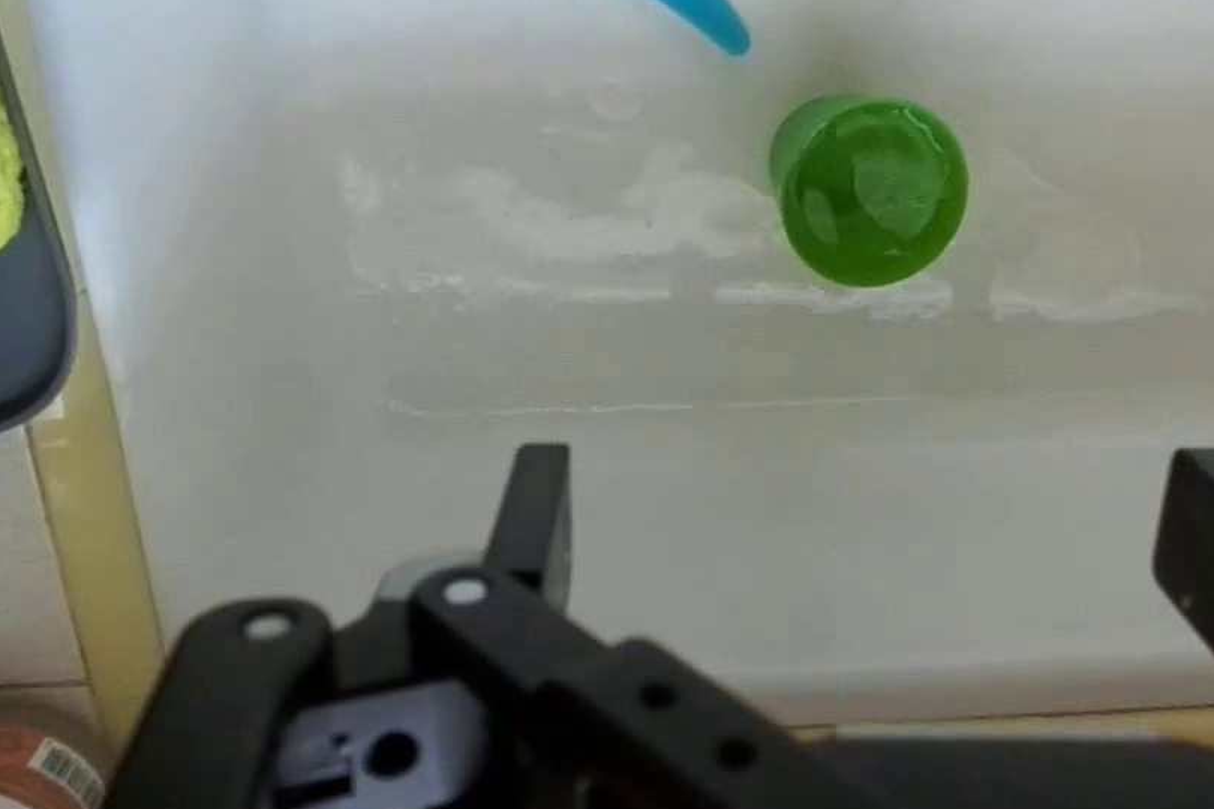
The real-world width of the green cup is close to 3.0 inches.
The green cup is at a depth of 17.6 inches.
